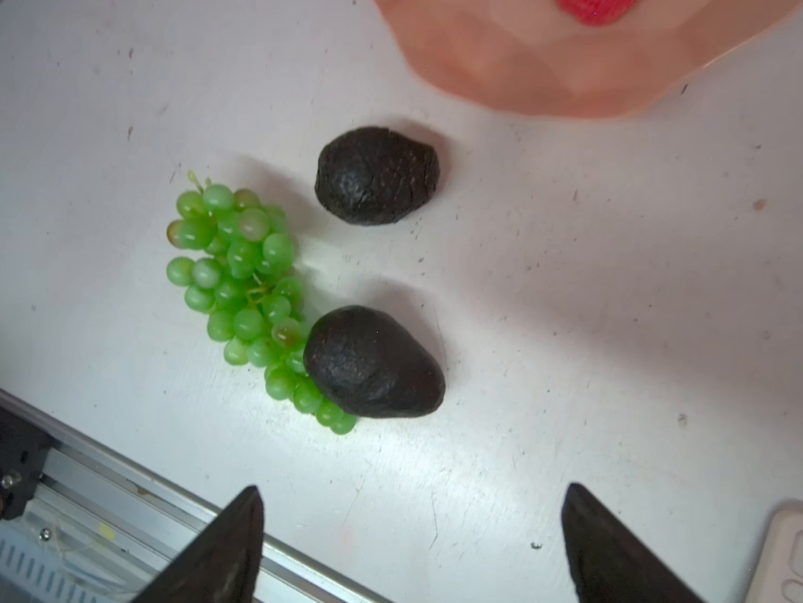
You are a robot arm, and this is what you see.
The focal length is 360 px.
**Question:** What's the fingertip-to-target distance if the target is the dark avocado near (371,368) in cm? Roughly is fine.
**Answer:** approx. 11 cm

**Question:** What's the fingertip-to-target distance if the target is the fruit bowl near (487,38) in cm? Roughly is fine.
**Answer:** approx. 27 cm

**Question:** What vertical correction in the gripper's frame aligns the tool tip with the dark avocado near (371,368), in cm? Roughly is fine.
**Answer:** 4 cm down

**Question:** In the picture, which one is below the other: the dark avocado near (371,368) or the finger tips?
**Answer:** the finger tips

